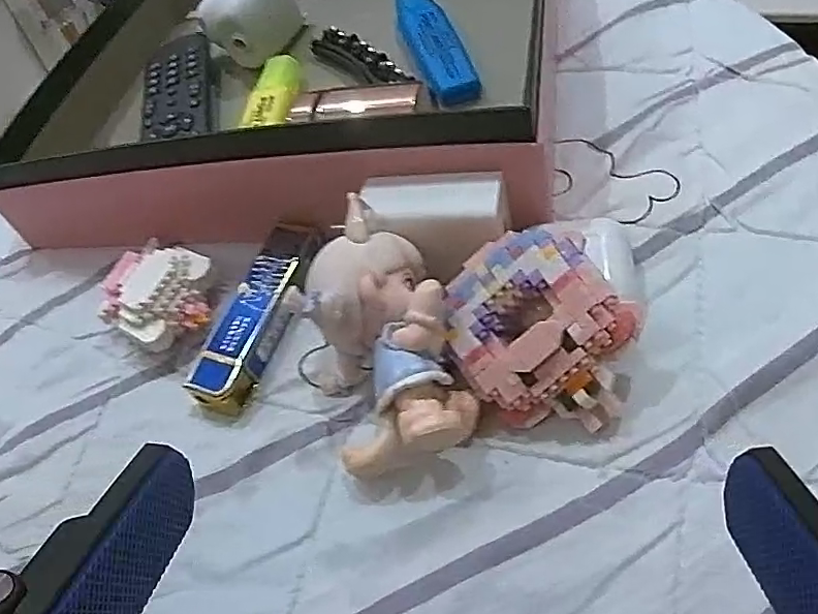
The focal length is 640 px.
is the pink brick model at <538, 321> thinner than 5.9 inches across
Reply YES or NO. YES
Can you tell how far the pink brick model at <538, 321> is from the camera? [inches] 7.1
